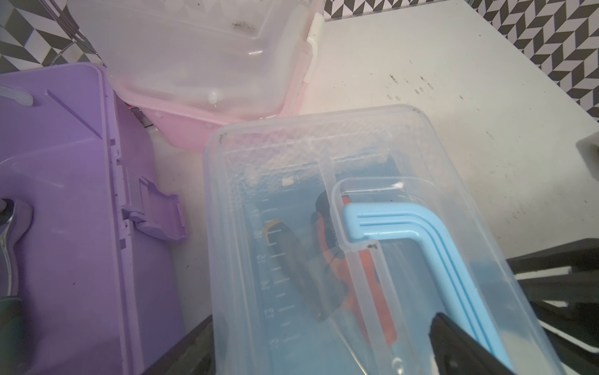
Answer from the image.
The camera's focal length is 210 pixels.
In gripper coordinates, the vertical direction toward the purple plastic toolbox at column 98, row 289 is down.
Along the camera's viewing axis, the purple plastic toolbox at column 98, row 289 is 187 millimetres out.
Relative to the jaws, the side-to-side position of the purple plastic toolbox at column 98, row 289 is 192 millimetres left.
